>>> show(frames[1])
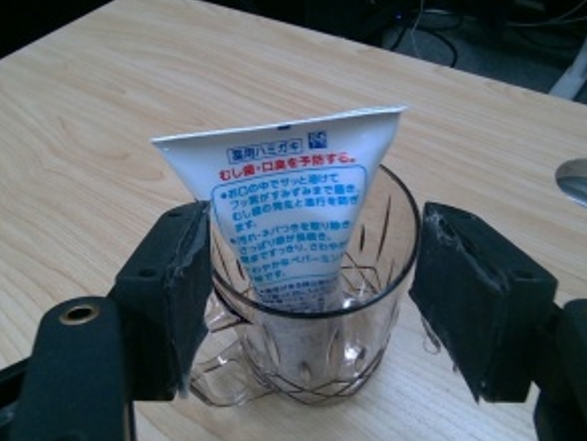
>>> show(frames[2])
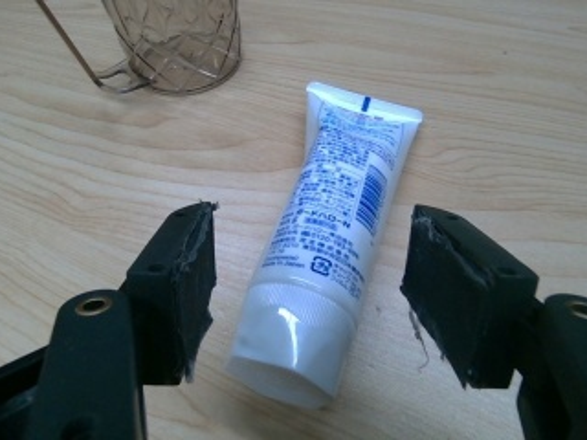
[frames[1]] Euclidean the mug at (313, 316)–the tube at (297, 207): 3.5 cm
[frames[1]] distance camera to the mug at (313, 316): 13.1 cm
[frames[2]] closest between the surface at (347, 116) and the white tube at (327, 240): the white tube at (327, 240)
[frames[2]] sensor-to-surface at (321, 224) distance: 13.7 cm
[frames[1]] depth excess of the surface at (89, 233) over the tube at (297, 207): 17.1 cm
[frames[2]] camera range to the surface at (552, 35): 25.8 cm
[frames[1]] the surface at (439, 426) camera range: 20.1 cm
